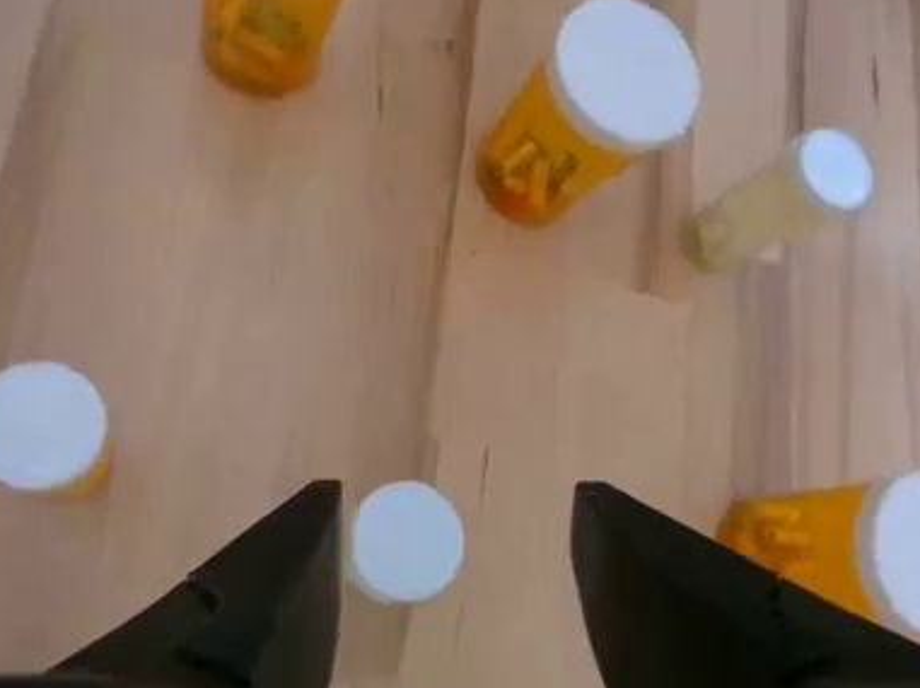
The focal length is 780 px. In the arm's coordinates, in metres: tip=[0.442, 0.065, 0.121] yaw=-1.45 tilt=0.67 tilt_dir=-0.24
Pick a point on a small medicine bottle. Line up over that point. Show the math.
Small medicine bottle: pixel (409, 539)
Spot straight below the gripper: (359, 540)
Gap right in the picture ≈ 0.011 m
Gap up in the picture ≈ 0.001 m
Picture right, in the arm's axes = (cos(yaw), sin(yaw)) = (cos(-1.45), sin(-1.45)) = (0.121, -0.993)
Picture up, in the arm's axes = (-sin(yaw), cos(yaw)) = (0.993, 0.121)
Move = gap right · picture right + gap up · picture up = 0.011 · (0.121, -0.993) + 0.001 · (0.993, 0.121) = (0.002, -0.011) m
Goal = tip + move = (0.442, 0.065) + (0.002, -0.011) = (0.444, 0.054) m
Distance to move = √(0.002² + (-0.011)²) = 0.011 m
Already lined up (within 0.02 m)? 0.011 < 0.02, so yes
